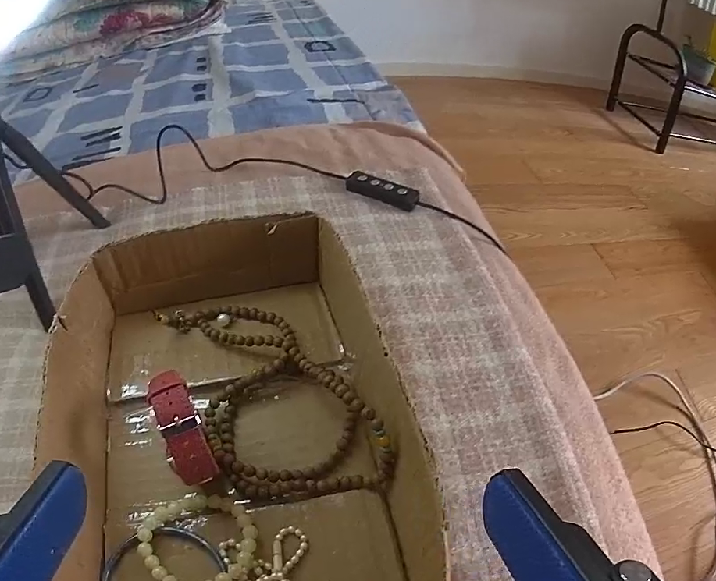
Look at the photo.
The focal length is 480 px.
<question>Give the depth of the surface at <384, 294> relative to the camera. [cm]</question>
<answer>34.9 centimeters</answer>
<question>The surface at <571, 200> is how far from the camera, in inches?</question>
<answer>42.4 inches</answer>
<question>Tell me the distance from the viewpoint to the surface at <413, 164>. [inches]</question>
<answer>19.7 inches</answer>
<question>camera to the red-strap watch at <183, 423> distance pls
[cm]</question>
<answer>20.4 centimeters</answer>
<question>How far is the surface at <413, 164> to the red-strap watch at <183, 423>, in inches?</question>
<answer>15.0 inches</answer>
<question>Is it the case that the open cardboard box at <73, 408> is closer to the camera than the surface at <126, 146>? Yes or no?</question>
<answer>yes</answer>
